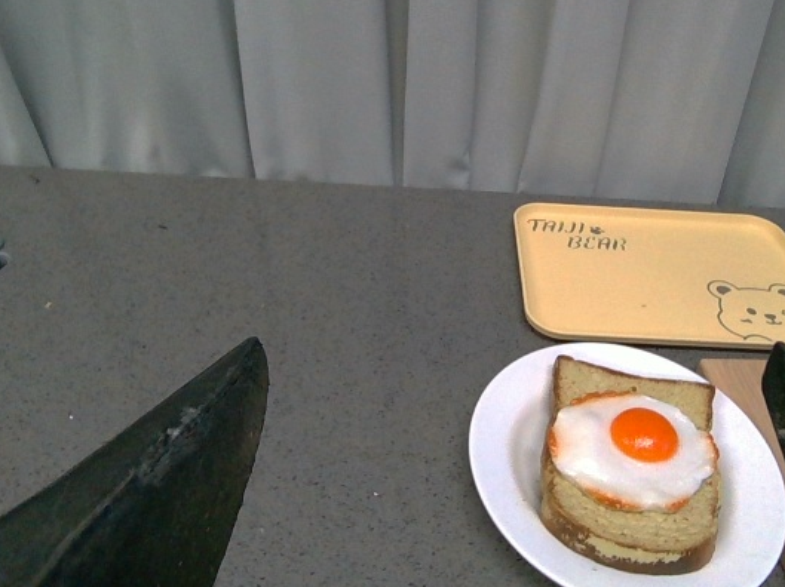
how much the gripper must go left-right, up-down and front-back for touching the bread @ (637, 540)? Use centimetres. Digits only. Count right and up and forward as positive.
(9.0, -23.6, 12.4)
